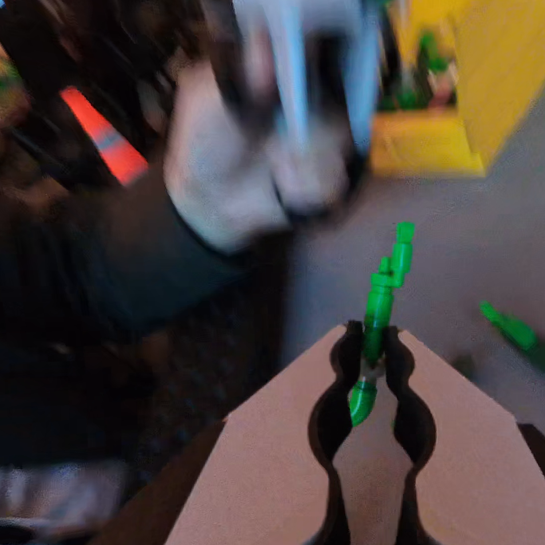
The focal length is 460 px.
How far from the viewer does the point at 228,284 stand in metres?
0.383

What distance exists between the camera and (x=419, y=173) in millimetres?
377

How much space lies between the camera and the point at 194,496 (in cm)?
7.8

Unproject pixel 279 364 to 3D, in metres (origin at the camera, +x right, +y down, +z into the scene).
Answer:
(0.006, 0.062, 0.309)

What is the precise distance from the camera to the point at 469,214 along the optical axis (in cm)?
30.7

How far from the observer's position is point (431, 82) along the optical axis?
0.450m

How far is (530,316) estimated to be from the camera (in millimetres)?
221

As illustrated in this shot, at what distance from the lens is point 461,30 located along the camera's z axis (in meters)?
0.272

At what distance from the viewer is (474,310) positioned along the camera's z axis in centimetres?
24.6

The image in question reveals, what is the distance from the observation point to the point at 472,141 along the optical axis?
12.05 inches
